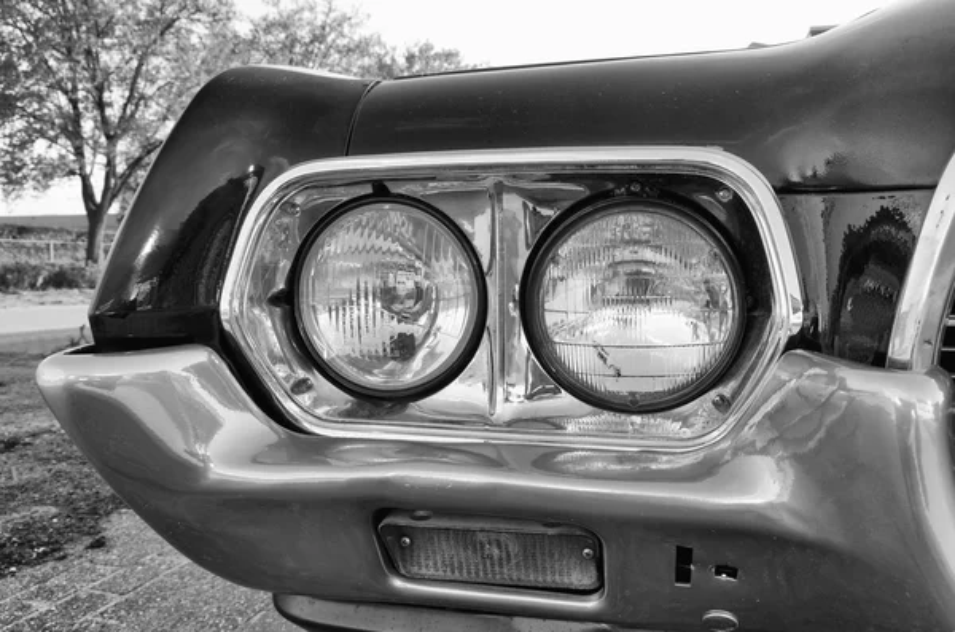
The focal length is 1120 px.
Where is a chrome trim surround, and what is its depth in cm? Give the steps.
Position in the image: (497, 295)
Opposite edges: (220, 309), (798, 285)
Size in pixels = √((798 - 220)² + (309 - 285)²) = 578 px
Physical size ≈ 38.7 cm
Distance from the camera = focal length · physical size / size in pixels = 1120 · 38.7 / 578 = 75.0 cm
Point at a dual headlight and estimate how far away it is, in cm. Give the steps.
Position in the image: (573, 303)
Opposite edges: (296, 293), (742, 312)
Size in pixels = √((742 - 296)² + (312 - 293)²) = 446 px
Physical size ≈ 30.2 cm
Distance from the camera = focal length · physical size / size in pixels = 1120 · 30.2 / 446 = 75.8 cm
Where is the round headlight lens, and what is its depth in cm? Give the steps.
Position in the image: (632, 306)
Opposite edges: (524, 293), (742, 319)
Size in pixels = √((742 - 524)² + (319 - 293)²) = 220 px
Physical size ≈ 14.6 cm
Distance from the camera = focal length · physical size / size in pixels = 1120 · 14.6 / 220 = 74.3 cm
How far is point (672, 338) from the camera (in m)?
0.74
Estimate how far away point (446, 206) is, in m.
0.77
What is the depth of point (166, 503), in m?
0.74
